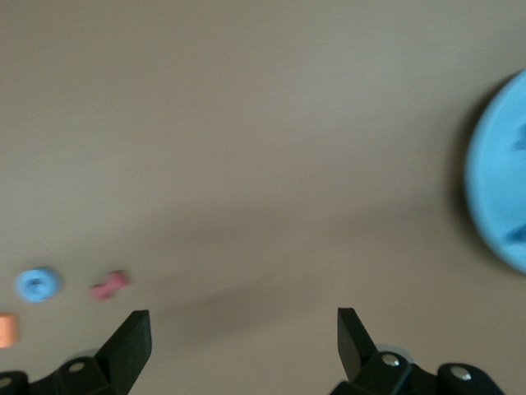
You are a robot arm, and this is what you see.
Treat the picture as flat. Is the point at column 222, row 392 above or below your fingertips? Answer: below
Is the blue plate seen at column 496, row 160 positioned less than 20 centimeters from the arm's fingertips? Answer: no
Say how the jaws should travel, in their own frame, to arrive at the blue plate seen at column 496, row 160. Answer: 21.7 centimeters to the right, 7.9 centimeters up, 12.3 centimeters forward
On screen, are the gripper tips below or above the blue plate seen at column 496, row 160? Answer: below
